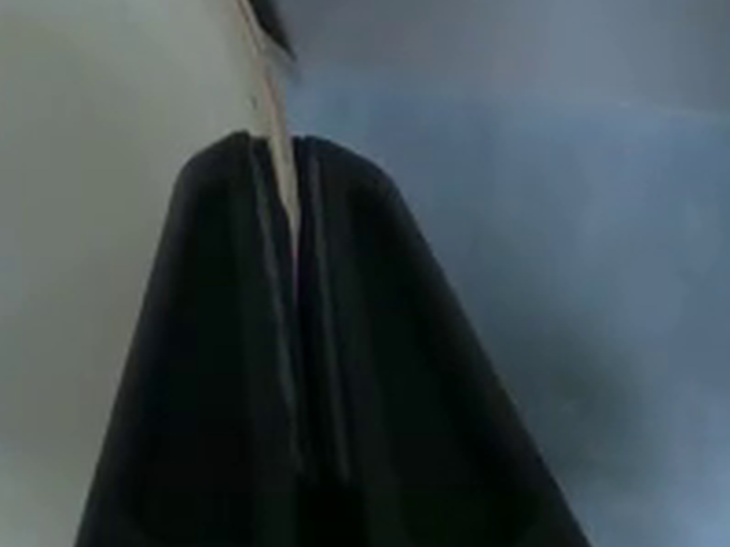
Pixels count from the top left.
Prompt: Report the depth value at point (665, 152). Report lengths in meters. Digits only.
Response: 0.908

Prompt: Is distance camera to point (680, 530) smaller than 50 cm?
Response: no

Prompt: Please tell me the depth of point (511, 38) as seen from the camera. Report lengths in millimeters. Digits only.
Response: 819

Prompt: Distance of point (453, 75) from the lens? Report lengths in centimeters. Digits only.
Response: 82.3

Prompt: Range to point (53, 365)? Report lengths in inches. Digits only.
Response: 6.2

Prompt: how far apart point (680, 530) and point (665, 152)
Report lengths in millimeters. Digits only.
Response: 270

